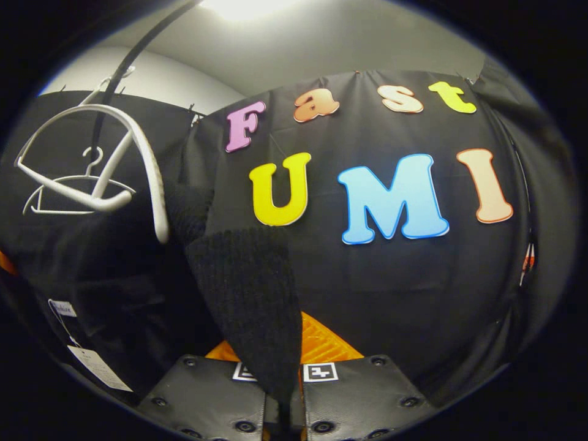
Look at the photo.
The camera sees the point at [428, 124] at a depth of 521 millimetres.
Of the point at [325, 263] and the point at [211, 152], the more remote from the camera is the point at [211, 152].
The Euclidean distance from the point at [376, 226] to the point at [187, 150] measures 1147 millimetres.
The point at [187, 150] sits 1023 millimetres from the camera.
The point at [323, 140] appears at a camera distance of 712 millimetres.
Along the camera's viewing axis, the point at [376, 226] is 560 millimetres out.
